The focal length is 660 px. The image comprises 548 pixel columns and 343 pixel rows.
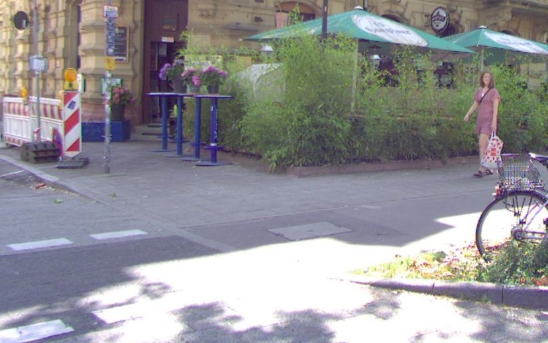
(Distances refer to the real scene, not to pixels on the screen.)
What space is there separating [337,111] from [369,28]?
3045 millimetres

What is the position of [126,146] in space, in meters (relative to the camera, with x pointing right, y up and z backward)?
(-3.17, 0.56, -15.10)

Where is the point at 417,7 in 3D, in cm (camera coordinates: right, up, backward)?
(438, 480, -1949)

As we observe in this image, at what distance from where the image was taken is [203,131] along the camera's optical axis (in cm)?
1347

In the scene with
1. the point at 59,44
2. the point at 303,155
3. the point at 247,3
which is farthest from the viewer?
the point at 59,44

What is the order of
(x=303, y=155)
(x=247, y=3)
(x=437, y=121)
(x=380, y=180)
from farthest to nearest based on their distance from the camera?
(x=247, y=3), (x=437, y=121), (x=303, y=155), (x=380, y=180)

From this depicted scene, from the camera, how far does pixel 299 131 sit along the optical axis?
11.0 m

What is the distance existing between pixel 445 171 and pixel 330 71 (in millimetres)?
2626

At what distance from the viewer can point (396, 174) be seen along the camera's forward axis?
10.9 metres

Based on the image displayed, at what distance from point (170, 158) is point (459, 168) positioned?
5354 mm

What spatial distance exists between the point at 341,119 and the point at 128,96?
275 inches

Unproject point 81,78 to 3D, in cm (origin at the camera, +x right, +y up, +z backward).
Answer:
(-486, 232, -1770)

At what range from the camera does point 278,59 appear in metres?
11.1

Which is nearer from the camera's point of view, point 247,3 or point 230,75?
point 230,75

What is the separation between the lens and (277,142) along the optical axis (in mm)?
11289

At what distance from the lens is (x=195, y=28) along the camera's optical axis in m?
16.2

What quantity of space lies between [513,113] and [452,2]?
791 cm

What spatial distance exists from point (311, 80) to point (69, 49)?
10.7 meters

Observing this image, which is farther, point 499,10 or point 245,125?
point 499,10

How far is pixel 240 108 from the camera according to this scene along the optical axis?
40.8 feet

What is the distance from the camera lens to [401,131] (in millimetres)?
11890

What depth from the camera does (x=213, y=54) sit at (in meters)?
15.7

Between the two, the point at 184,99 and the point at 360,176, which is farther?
the point at 184,99
